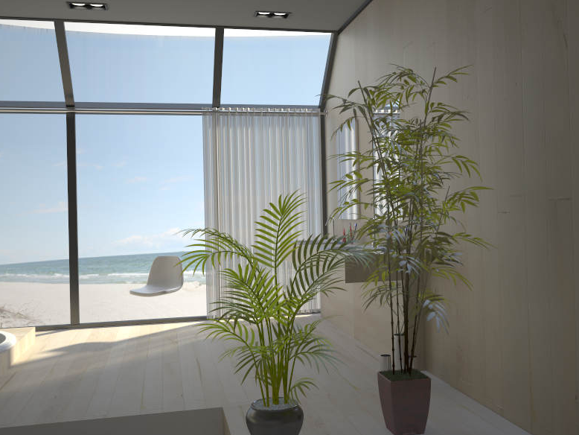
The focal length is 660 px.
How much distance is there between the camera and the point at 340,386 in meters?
3.98

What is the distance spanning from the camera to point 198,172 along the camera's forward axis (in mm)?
16728

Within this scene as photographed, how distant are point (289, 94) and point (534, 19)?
46.2 feet

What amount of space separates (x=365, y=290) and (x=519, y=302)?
82.3 inches

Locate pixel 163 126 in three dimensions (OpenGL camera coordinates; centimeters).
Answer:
(-315, 227, -1663)

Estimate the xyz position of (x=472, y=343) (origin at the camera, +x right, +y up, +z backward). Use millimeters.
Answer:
(1013, -695, -3617)

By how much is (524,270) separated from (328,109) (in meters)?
3.90

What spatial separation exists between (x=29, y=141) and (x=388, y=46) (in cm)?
1288

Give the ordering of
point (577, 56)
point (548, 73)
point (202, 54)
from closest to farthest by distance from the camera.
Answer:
point (577, 56)
point (548, 73)
point (202, 54)

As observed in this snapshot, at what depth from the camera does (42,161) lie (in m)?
15.9

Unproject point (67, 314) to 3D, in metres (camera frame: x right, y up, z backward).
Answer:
(-5.29, -2.31, -16.09)

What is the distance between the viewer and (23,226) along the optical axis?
15702 mm

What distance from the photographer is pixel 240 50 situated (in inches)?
660

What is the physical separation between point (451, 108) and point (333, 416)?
6.07ft

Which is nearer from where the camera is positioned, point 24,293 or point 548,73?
point 548,73

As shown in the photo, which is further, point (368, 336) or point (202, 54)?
point (202, 54)

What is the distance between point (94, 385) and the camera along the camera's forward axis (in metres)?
4.24

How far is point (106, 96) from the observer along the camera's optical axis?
16342 millimetres

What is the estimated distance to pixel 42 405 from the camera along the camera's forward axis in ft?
12.6

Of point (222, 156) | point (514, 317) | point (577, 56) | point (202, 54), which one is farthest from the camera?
point (202, 54)

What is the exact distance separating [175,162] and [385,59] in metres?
12.3

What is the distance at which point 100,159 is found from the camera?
642 inches

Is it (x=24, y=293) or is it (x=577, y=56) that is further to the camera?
(x=24, y=293)
